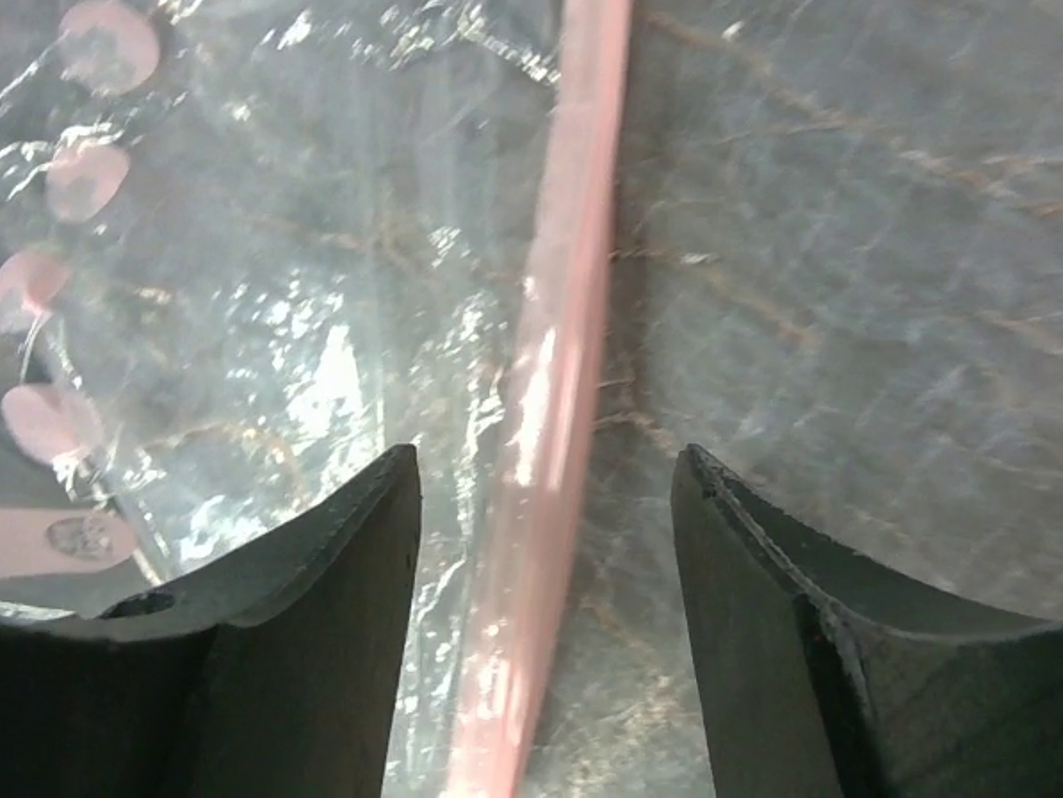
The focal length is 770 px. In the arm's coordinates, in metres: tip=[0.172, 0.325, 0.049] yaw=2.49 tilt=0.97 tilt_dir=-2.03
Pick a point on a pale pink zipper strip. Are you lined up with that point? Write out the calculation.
Pale pink zipper strip: pixel (522, 570)
Spot straight below the gripper: (595, 450)
Error right in the picture ≈ -0.019 m
Error up in the picture ≈ -0.031 m
Picture right, in the arm's axes = (cos(yaw), sin(yaw)) = (cos(2.49), sin(2.49)) = (-0.795, 0.606)
Picture up, in the arm's axes = (-sin(yaw), cos(yaw)) = (-0.606, -0.795)
Move = error right × picture right + error up × picture up = -0.019 × (-0.795, 0.606) + (-0.031) × (-0.606, -0.795) = (0.034, 0.013) m
New position = tip + move = (0.172, 0.325) + (0.034, 0.013) = (0.206, 0.338) m
Distance to move = √(0.034² + 0.013²) = 0.036 m
Lined up (within 0.02 m)? 0.036 ≥ 0.02, so no
